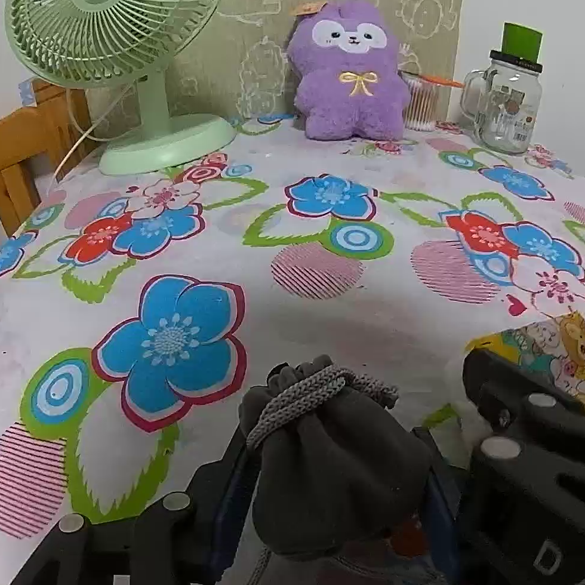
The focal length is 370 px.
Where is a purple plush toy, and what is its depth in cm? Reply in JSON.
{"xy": [351, 89], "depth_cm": 34.4}
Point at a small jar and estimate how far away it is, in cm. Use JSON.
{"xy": [500, 99], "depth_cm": 36.5}
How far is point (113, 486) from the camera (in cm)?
12.3
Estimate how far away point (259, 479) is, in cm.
9.0
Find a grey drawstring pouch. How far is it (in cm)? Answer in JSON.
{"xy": [341, 468], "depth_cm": 8.9}
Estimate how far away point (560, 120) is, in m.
0.502
